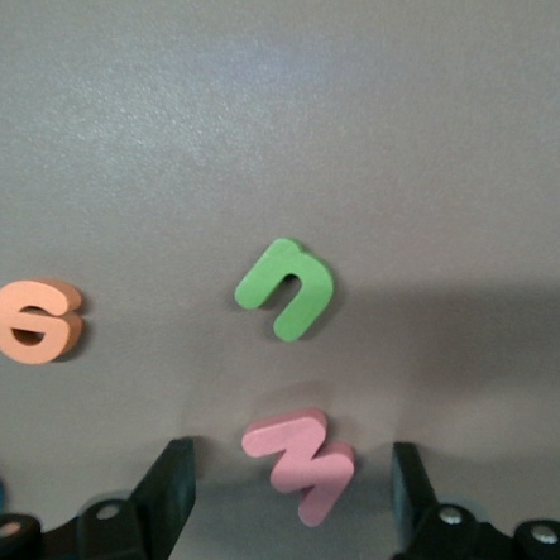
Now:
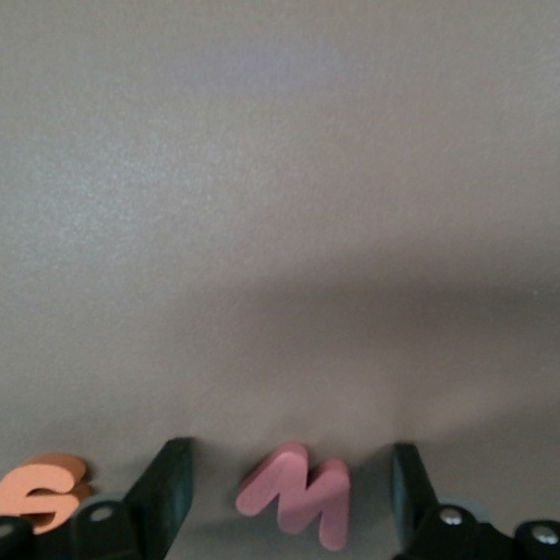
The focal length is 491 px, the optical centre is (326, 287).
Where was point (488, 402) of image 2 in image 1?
[500, 315]
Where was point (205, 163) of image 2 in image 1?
[259, 8]
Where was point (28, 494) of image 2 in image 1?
[22, 310]
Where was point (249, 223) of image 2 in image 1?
[293, 79]
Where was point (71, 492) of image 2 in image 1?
[63, 317]
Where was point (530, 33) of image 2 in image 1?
out of view
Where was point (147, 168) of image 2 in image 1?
[199, 2]
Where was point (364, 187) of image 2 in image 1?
[418, 63]
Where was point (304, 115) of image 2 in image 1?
out of view
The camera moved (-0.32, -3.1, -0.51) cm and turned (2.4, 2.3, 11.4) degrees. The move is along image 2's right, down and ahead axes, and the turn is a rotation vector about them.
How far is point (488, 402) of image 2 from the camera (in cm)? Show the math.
In image 1: (500, 315)
Lens distortion: small
Corrected for the turn = (500, 315) rotated by (-2.4, -2.3, -11.4) degrees = (483, 302)
Shift in y = 302 − 402 = -100 px
Pixels from centre = 302 − 287 = 15 px
Depth = (focal length × move down − pixels from centre × move ahead) / shift = (491 × (-3.1) − 15 × (-0.51)) / (-100) = (-1522.1 − (-7.65)) / (-100) = -1514.45 / (-100) = 15.1 cm
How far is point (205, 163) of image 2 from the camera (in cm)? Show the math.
In image 1: (259, 8)
Lens distortion: small
Corrected for the turn = (259, 8) rotated by (-2.4, -2.3, -11.4) degrees = (189, 53)
Shift in y = 53 − 163 = -110 px
Pixels from centre = 53 − 287 = -234 px
Depth = (focal length × move down − pixels from centre × move ahead) / shift = (491 × (-3.1) − (-234) × (-0.51)) / (-110) = (-1522.1 − 119.34) / (-110) = -1641.44 / (-110) = 14.9 cm
